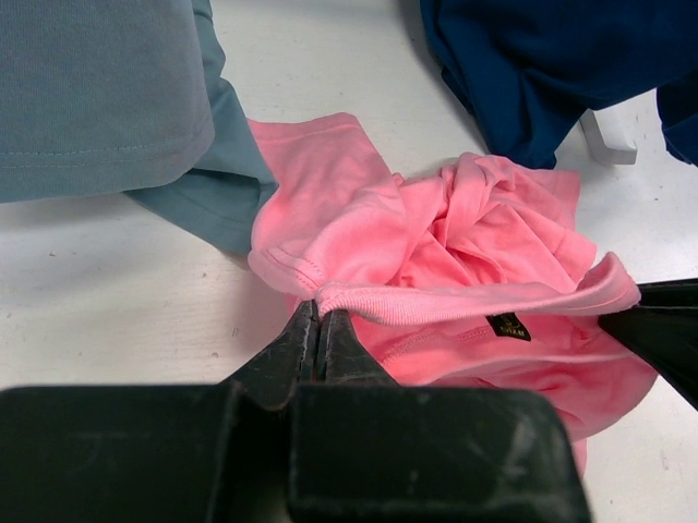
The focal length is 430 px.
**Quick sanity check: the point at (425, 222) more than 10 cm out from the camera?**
Yes.

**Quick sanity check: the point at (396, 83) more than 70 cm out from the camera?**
No.

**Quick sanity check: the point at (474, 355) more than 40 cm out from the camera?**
No.

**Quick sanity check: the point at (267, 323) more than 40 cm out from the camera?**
No.

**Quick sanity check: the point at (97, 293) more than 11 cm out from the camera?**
Yes.

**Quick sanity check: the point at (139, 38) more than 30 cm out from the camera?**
No.

